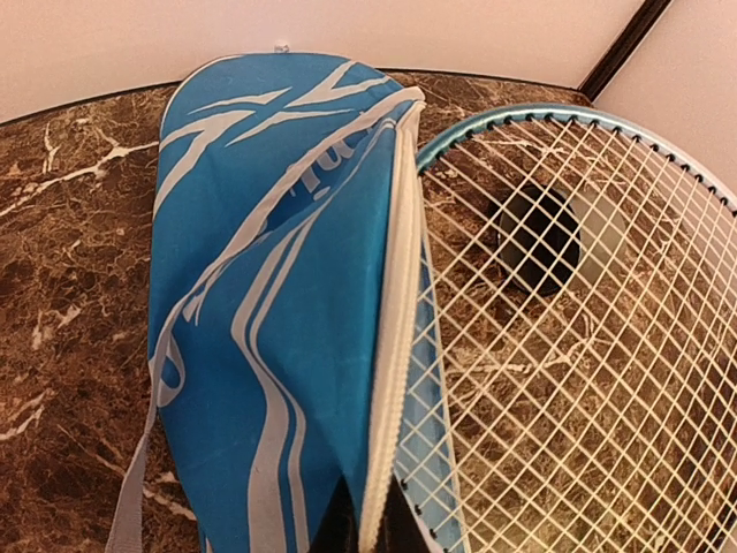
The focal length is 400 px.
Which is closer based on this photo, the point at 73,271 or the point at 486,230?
the point at 73,271

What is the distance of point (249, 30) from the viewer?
350 mm

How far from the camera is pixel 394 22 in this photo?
407 millimetres

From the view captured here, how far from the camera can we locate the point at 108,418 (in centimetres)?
19.4

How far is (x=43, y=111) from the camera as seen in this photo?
0.954ft

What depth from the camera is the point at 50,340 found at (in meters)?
0.202

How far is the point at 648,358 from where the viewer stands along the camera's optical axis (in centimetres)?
33.2

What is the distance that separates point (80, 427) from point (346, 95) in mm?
341

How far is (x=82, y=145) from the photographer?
0.276 m

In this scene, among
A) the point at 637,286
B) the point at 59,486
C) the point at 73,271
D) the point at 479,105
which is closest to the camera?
the point at 59,486

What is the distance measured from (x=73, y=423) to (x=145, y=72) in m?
0.343

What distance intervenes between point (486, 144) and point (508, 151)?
0.099ft

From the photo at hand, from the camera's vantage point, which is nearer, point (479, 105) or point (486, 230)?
point (486, 230)

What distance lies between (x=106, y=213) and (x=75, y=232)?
2.8 cm

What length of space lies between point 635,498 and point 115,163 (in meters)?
0.528

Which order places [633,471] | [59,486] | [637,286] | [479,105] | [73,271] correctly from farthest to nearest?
[479,105], [637,286], [633,471], [73,271], [59,486]

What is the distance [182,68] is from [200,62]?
2.1cm

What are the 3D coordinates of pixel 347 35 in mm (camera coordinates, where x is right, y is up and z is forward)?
(-13, 283, 403)

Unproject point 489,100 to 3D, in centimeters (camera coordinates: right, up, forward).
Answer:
(17.4, 23.5, 47.0)

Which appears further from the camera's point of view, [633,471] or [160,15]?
[160,15]

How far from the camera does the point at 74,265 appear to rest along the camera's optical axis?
23.0 centimetres

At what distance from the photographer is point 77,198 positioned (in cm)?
25.3

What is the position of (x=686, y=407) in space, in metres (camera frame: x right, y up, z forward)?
(0.366, -0.144, 0.318)
